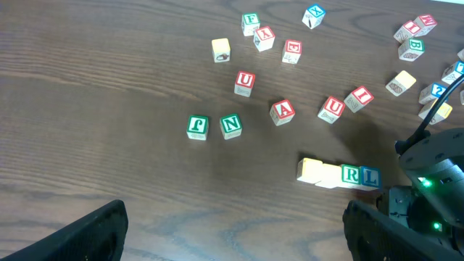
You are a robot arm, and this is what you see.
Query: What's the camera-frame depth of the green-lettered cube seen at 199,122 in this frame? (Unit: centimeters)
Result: roughly 37.5 centimeters
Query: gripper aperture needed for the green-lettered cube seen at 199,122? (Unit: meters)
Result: roughly 0.031 meters
